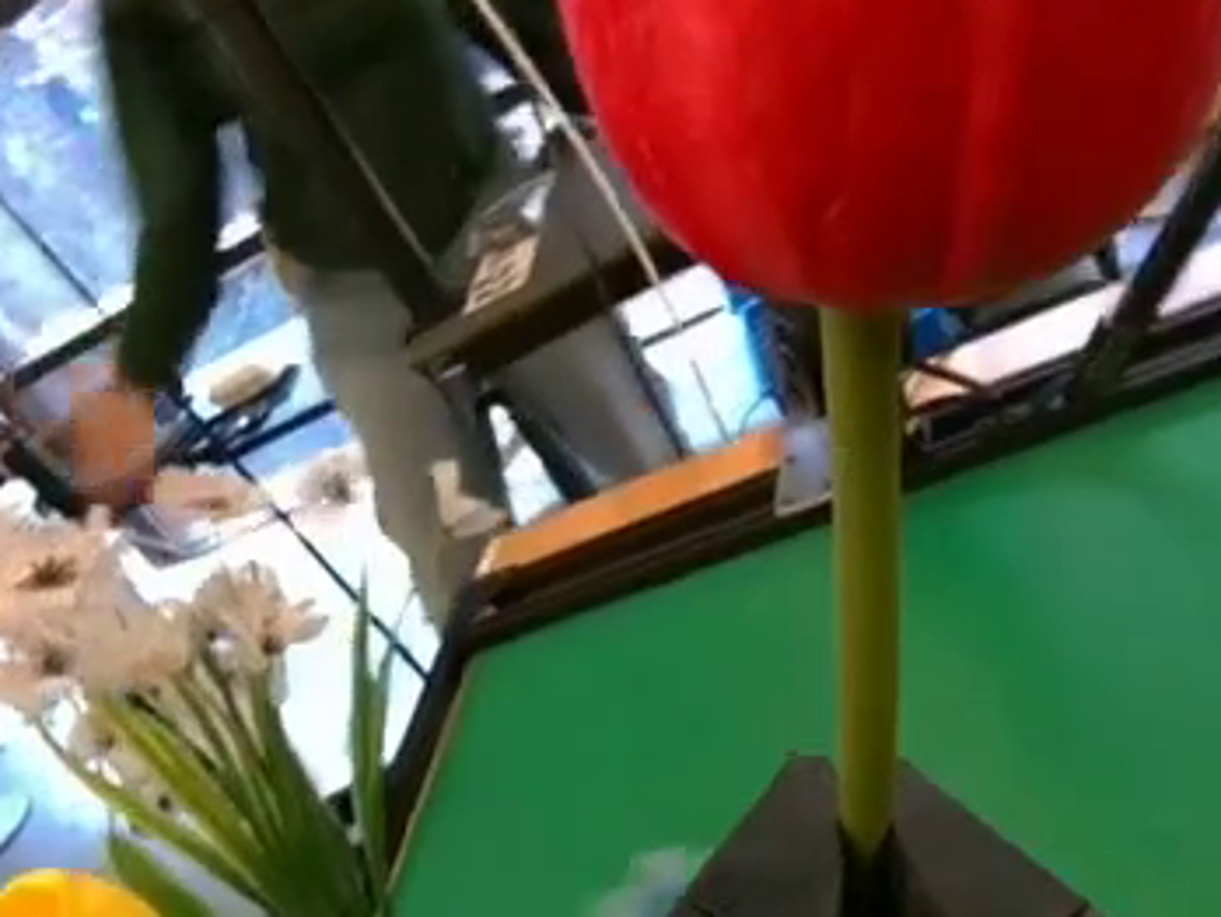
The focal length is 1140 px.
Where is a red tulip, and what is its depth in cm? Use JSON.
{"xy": [900, 117], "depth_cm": 6.1}
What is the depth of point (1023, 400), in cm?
77.7
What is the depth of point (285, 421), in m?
2.22
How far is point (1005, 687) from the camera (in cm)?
61.3
